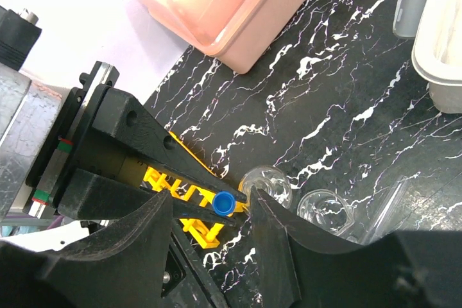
- Find the true width of the blue cap at (223, 203).
- 1.2 cm.
- What's the depth of the beige bin at (231, 28) in this frame?
- 40.1 cm.
